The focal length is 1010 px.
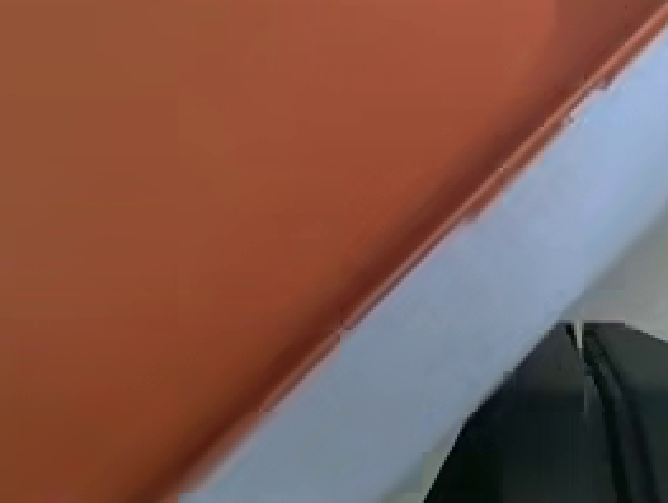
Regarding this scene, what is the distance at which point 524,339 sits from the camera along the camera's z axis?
73mm

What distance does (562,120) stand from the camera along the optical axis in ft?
0.24

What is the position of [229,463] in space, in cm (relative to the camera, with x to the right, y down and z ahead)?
(-0.7, 1.4, 6.9)

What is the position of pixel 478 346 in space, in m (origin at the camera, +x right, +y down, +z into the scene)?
(0.011, 0.007, 0.072)

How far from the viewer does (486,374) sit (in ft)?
0.24

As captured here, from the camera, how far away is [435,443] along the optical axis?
72 millimetres

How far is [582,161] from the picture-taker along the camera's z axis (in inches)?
2.76

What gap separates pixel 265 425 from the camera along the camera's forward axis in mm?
70

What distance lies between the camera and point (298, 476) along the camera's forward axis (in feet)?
0.23

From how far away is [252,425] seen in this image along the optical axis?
7.8 cm

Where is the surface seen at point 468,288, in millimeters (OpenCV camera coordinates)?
(10, 3, 70)

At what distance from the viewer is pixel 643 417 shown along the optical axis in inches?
2.65
